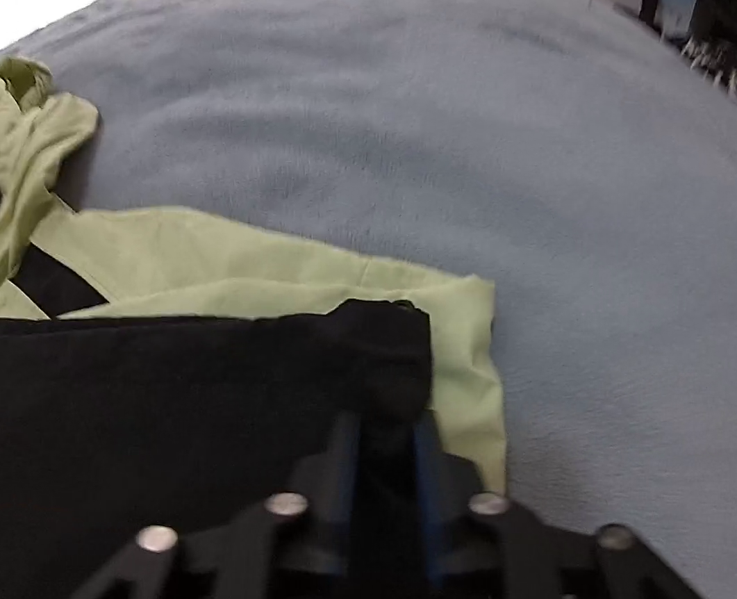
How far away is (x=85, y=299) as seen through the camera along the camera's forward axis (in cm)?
16.3

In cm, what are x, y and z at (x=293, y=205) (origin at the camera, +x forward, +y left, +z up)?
(19.2, 3.5, 4.4)

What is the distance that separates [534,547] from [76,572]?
12.8 centimetres

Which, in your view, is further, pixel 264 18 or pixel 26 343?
pixel 264 18

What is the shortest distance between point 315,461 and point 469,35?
1.099ft

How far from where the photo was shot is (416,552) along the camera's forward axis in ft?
0.316

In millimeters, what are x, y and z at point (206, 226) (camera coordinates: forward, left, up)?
(181, 73, 33)

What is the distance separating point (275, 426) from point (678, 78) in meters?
0.407

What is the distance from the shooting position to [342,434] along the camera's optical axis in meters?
0.100

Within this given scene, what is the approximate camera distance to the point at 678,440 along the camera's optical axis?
116mm

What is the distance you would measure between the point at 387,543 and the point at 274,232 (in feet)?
0.436

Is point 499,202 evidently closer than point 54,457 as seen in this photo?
No

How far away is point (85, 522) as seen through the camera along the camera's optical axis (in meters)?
0.100

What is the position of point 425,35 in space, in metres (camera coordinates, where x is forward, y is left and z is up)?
(0.293, -0.043, 0.212)

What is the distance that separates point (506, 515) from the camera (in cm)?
7.1

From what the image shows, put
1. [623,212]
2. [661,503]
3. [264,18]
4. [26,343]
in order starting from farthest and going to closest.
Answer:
[264,18], [623,212], [26,343], [661,503]

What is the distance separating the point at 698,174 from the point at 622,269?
11.3 cm

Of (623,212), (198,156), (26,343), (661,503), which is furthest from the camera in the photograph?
(198,156)

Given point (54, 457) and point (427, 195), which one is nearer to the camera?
point (54, 457)

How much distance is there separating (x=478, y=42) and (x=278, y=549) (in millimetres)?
344

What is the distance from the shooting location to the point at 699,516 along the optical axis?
0.098 m

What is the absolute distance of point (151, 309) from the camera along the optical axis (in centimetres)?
15.2

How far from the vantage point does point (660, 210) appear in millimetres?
176
